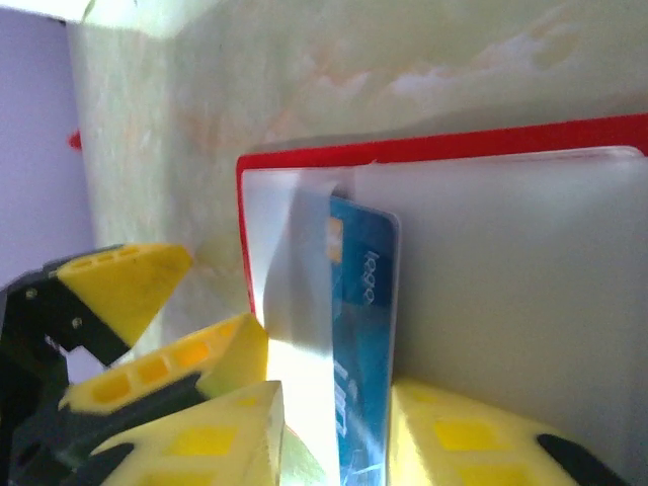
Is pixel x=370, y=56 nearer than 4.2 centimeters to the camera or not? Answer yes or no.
no
